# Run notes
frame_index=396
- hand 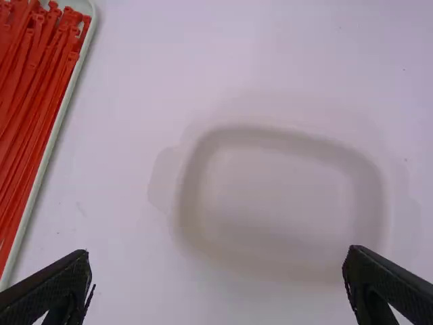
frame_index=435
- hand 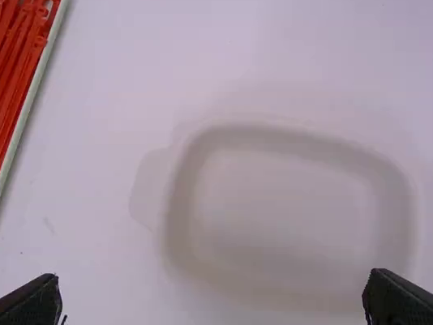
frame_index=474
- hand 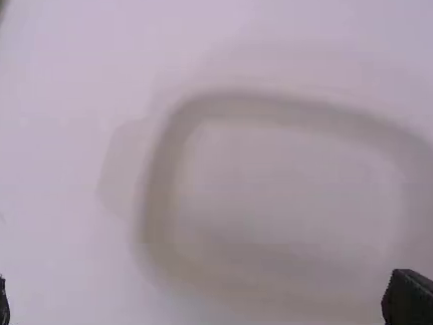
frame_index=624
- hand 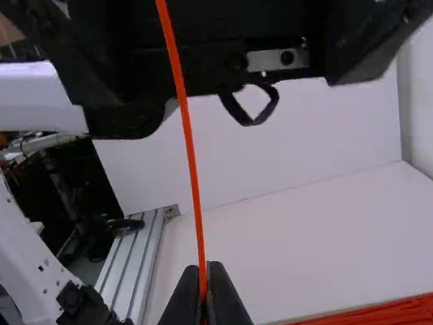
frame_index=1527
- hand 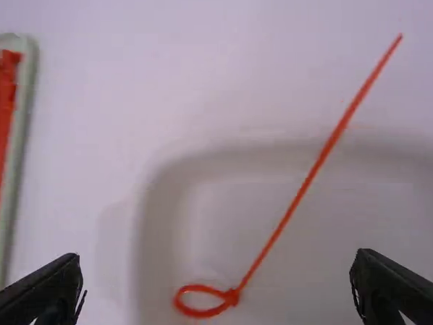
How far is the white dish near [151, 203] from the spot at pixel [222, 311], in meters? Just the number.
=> 0.086
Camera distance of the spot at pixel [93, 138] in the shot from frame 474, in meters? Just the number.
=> 0.284
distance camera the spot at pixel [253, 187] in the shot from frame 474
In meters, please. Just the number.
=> 0.276
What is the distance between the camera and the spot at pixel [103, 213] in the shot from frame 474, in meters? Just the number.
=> 0.275
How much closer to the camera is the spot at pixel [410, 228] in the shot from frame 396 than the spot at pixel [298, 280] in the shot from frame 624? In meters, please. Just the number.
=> 0.319
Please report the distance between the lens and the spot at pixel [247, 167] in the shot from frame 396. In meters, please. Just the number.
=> 0.279
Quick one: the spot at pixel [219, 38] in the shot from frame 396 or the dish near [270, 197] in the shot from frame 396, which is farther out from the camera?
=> spot at pixel [219, 38] in the shot from frame 396
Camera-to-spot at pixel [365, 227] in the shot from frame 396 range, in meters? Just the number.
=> 0.251
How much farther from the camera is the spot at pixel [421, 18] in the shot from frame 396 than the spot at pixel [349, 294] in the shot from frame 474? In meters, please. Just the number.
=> 0.050
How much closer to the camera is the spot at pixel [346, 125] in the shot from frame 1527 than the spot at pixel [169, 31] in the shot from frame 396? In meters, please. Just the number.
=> 0.136
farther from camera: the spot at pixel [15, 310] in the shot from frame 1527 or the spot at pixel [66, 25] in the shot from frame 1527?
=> spot at pixel [66, 25] in the shot from frame 1527
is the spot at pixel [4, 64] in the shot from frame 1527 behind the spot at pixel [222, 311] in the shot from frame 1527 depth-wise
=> Yes.
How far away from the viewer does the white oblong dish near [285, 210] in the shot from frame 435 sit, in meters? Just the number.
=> 0.271
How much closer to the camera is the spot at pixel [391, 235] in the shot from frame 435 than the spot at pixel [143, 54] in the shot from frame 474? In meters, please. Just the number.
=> 0.041
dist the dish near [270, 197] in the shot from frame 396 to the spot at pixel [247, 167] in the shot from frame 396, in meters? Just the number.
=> 0.039
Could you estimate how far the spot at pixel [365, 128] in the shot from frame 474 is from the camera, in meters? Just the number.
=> 0.283
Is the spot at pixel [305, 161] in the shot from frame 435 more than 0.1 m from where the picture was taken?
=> Yes.
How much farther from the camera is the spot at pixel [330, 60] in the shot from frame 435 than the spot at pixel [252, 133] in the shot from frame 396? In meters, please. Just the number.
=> 0.043
